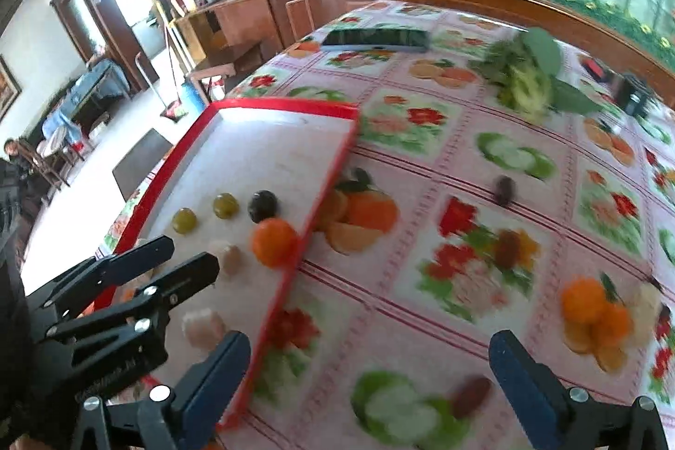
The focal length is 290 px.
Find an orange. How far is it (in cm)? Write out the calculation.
Pixel: (274, 241)
Endpoints: (267, 266), (280, 218)
Apparent size = sqrt((280 - 267)^2 + (266 - 218)^2) = 50 px
Real size: about 3.6 cm
Depth = focal length * real size / apparent size = 290 * 3.6 / 50 = 20.9 cm
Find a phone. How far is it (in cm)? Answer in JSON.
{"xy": [398, 39], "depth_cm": 34.8}
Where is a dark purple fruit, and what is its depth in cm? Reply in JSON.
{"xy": [264, 205], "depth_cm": 21.8}
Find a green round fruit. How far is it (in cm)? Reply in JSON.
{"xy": [226, 205], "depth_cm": 22.5}
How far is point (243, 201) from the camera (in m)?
0.245
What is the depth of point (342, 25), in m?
0.403
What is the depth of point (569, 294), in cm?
16.5
